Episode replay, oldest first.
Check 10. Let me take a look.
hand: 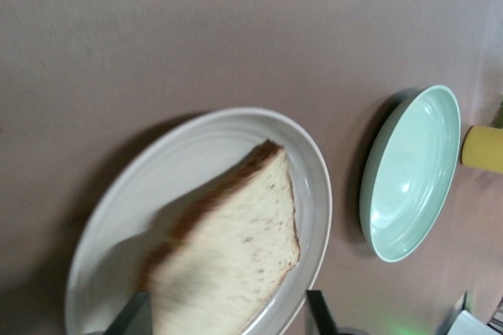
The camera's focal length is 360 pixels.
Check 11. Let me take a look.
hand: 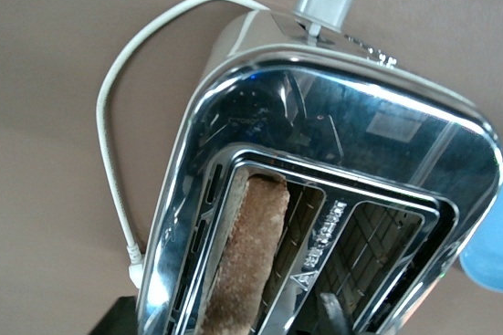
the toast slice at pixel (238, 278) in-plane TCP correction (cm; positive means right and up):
[0.5, 2.6]
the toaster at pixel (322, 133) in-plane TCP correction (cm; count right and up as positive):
[3.8, 8.0]
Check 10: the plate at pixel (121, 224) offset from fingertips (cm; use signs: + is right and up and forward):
[-5.8, 3.3, 2.5]
